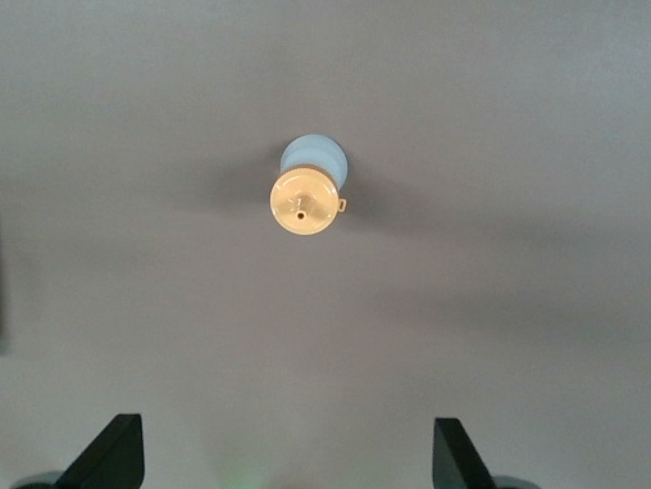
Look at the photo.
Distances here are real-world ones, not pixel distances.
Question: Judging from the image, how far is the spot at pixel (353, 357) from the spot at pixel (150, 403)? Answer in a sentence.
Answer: The straight-line distance between the spot at pixel (353, 357) and the spot at pixel (150, 403) is 10.6 inches.

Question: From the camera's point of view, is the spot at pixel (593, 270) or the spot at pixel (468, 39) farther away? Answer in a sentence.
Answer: Ranking the spot at pixel (468, 39) and the spot at pixel (593, 270) by depth, the farther comes out as the spot at pixel (593, 270).

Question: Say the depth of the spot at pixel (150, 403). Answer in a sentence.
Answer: From the lens, the spot at pixel (150, 403) is about 24.9 inches away.

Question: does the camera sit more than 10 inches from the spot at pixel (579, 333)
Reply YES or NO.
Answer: YES.

